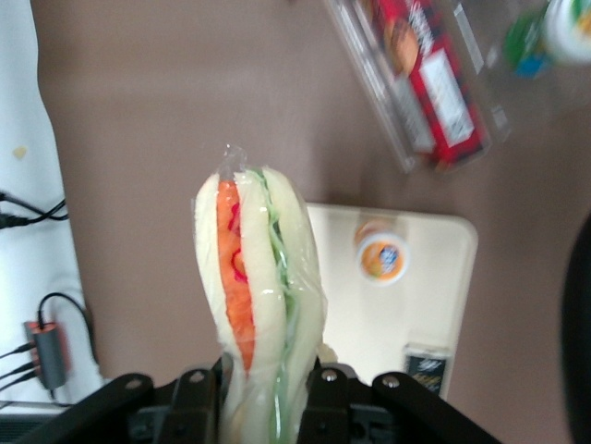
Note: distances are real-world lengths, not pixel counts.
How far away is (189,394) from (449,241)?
0.39m

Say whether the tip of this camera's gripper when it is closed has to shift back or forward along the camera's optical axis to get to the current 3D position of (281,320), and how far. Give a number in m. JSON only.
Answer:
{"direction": "back", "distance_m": 0.038}

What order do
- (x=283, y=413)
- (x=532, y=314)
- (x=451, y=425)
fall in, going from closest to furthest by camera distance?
1. (x=451, y=425)
2. (x=283, y=413)
3. (x=532, y=314)

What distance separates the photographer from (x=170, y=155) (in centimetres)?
45.0

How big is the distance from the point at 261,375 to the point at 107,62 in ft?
1.52

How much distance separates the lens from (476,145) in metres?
0.28

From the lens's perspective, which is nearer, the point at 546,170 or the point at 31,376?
the point at 546,170

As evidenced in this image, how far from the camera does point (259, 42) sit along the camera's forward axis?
40.6cm

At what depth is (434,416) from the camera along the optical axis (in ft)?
0.29

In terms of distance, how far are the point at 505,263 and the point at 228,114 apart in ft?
1.24

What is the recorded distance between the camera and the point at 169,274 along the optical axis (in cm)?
49.1

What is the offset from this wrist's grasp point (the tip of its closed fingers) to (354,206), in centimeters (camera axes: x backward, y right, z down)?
(-27.7, 7.6, -7.2)

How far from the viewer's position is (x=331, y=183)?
0.43m

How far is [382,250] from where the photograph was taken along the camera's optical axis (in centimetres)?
42.7

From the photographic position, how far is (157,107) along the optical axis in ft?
1.44

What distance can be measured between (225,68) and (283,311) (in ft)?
1.23

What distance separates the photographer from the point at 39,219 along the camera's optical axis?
496 mm

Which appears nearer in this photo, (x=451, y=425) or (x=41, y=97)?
(x=451, y=425)

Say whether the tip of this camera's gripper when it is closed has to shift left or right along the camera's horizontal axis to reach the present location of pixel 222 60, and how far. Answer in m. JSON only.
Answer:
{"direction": "left", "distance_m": 0.081}

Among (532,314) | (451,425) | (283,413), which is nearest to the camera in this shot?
(451,425)

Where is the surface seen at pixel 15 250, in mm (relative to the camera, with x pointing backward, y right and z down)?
(-510, -411, 40)

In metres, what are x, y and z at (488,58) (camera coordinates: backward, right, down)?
(-0.355, 0.191, -0.165)

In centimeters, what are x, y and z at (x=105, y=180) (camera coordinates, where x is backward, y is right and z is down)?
(-47.0, -25.7, -5.5)

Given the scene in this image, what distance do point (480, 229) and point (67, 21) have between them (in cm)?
55.6

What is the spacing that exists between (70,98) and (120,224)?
0.559ft

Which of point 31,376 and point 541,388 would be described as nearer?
point 541,388

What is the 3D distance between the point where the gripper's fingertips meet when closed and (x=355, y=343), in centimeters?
35.1
